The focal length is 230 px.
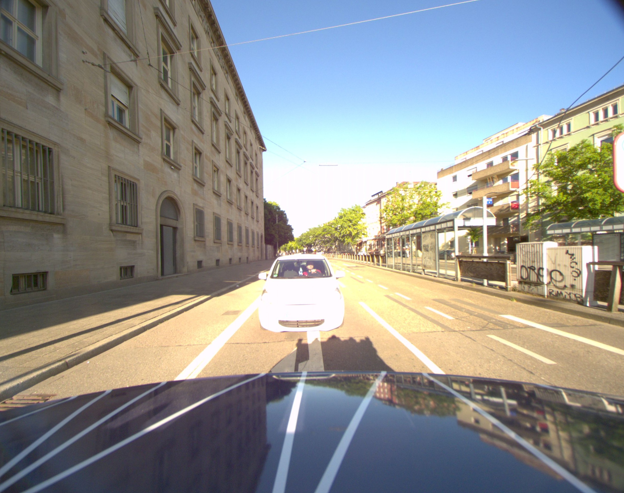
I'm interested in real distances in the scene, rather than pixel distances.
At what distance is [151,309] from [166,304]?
0.67 metres

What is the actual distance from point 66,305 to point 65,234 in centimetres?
220

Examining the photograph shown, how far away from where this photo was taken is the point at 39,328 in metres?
4.77

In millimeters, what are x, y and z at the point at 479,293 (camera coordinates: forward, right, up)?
(7851, 5493, -1552)

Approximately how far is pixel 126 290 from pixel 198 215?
795 cm

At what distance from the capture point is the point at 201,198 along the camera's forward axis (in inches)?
654

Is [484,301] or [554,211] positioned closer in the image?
[484,301]

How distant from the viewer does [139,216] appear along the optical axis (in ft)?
33.7

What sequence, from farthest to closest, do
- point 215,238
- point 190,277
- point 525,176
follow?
point 525,176, point 215,238, point 190,277

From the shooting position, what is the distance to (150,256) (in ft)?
35.8

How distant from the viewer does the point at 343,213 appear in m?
67.0

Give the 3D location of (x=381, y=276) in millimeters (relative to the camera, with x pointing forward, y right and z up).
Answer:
(14112, 4129, -1826)

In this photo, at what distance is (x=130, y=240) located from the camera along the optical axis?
9710mm

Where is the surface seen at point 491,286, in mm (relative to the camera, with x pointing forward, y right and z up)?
(9272, 6916, -1553)

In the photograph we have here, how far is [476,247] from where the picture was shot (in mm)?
36951

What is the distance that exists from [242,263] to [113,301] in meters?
19.3

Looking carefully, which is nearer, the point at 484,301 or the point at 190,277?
the point at 484,301

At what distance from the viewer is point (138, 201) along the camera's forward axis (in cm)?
1024

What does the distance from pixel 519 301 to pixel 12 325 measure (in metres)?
12.2

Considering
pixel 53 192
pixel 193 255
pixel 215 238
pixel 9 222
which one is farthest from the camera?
pixel 215 238

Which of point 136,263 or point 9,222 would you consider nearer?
point 9,222

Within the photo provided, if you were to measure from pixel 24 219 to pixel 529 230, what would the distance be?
42226 mm

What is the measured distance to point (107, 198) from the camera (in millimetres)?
8625
